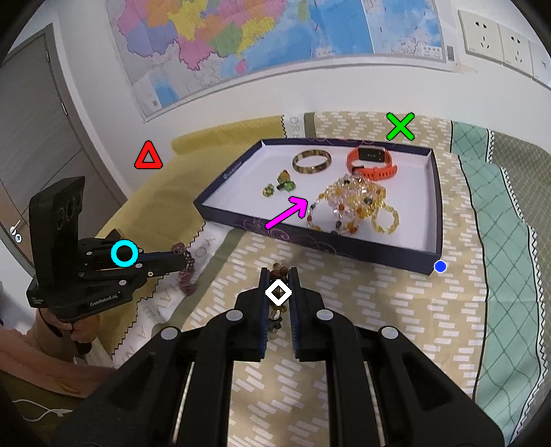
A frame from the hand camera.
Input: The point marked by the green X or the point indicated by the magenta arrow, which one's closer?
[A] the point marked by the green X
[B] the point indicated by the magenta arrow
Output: [B] the point indicated by the magenta arrow
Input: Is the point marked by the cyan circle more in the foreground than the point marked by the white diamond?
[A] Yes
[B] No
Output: [B] No
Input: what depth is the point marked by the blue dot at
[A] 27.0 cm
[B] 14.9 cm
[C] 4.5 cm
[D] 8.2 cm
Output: [B] 14.9 cm
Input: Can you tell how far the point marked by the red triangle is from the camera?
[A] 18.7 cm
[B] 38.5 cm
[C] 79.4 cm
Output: [C] 79.4 cm
